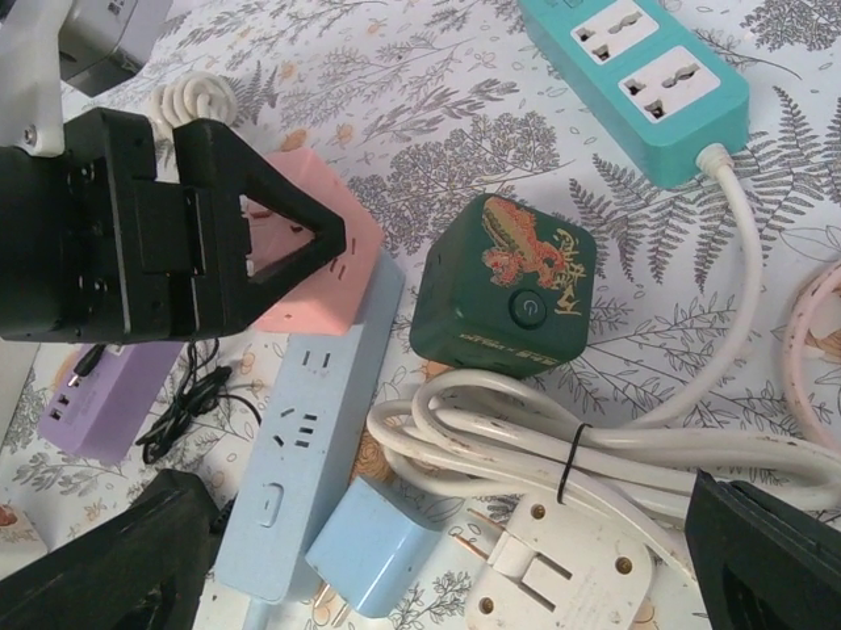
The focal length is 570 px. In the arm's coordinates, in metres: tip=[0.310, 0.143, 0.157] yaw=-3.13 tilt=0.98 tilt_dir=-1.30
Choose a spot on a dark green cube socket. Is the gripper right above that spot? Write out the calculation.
Dark green cube socket: at (507, 282)
Spot straight below the gripper: (597, 574)
Offset right in the picture ≈ -0.012 m
Offset up in the picture ≈ 0.094 m
Picture right, in the arm's axes = (cos(yaw), sin(yaw)) = (cos(-3.13), sin(-3.13)) = (-1.000, -0.012)
Picture up, in the arm's axes = (-sin(yaw), cos(yaw)) = (0.012, -1.000)
Move = offset right × picture right + offset up × picture up = -0.012 × (-1.000, -0.012) + 0.094 × (0.012, -1.000) = (0.013, -0.094) m
Target = tip + move = (0.310, 0.143) + (0.013, -0.094) = (0.323, 0.049) m
Distance to move = √(0.013² + (-0.094)²) = 0.095 m
Lined up (within 0.02 m)? 0.095 ≥ 0.02, so no
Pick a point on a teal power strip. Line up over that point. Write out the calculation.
Teal power strip: at (662, 92)
Spot straight below the gripper: (597, 574)
Offset right in the picture ≈ 0.056 m
Offset up in the picture ≈ 0.197 m
Picture right, in the arm's axes = (cos(yaw), sin(yaw)) = (cos(-3.13), sin(-3.13)) = (-1.000, -0.012)
Picture up, in the arm's axes = (-sin(yaw), cos(yaw)) = (0.012, -1.000)
Move = offset right × picture right + offset up × picture up = 0.056 × (-1.000, -0.012) + 0.197 × (0.012, -1.000) = (-0.054, -0.198) m
Target = tip + move = (0.310, 0.143) + (-0.054, -0.198) = (0.256, -0.055) m
Distance to move = √((-0.054)² + (-0.198)²) = 0.205 m
Lined up before the move (within 0.02 m)? 0.205 ≥ 0.02, so no
